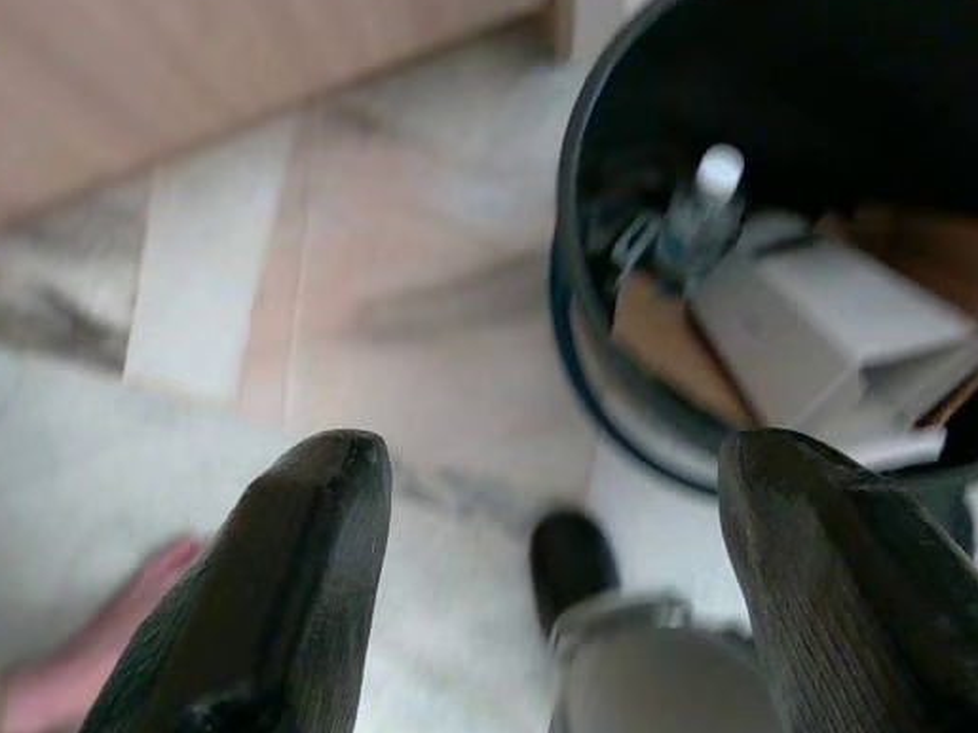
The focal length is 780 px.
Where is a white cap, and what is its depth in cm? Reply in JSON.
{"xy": [718, 173], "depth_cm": 52.1}
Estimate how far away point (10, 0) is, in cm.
43.4
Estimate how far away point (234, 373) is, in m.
0.66
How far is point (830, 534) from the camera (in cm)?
7.1
